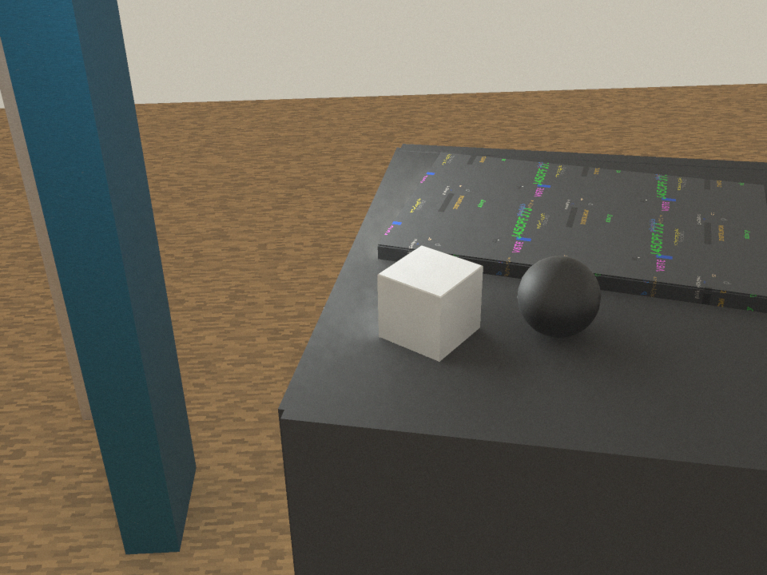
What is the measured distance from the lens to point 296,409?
40.7 cm

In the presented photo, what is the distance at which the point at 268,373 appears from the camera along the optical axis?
8.756ft

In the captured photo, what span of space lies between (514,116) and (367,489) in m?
4.399

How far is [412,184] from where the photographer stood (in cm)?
63.0

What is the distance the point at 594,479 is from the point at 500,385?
6.4 centimetres

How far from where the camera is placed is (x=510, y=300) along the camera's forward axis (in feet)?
1.604

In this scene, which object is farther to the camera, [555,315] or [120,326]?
[120,326]

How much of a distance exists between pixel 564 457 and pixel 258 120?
4452 mm

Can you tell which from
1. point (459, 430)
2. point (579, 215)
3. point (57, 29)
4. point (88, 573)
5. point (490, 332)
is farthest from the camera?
point (88, 573)

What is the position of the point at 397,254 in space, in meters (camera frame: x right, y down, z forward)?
(0.009, -0.020, 0.528)

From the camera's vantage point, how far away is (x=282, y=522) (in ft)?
6.993

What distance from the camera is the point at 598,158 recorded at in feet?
2.185

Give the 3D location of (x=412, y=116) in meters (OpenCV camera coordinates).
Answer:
(0.158, -0.925, 4.661)

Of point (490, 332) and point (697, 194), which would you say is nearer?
point (490, 332)

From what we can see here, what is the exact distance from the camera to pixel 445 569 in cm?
43.3

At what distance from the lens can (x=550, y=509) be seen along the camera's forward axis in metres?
0.399

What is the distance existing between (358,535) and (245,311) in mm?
2595
